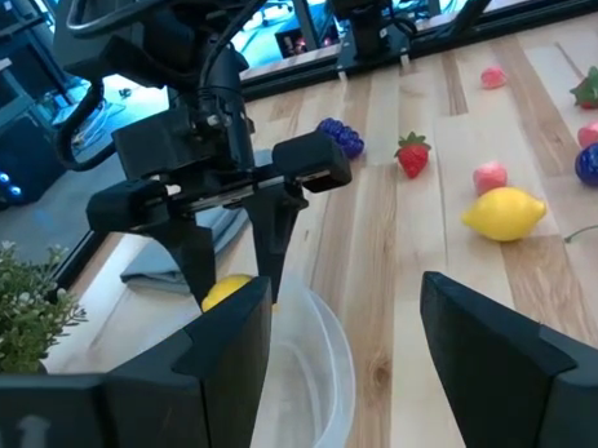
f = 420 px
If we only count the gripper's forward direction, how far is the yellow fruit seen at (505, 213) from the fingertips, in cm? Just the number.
21.8
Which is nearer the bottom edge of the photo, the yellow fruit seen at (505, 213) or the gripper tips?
the gripper tips
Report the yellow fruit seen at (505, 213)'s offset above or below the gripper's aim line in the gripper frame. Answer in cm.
5.4 down
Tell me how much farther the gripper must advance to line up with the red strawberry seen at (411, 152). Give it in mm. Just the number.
351
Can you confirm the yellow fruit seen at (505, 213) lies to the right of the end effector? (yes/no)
yes
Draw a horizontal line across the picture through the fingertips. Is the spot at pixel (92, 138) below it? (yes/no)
no
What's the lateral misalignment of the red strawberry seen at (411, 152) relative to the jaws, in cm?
10.2 right
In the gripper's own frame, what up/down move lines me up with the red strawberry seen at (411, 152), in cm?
3.1 down
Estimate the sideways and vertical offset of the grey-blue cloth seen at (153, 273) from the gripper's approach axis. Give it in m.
0.173 left, then 0.150 down
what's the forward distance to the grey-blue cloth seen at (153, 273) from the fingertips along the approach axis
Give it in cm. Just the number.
30.2
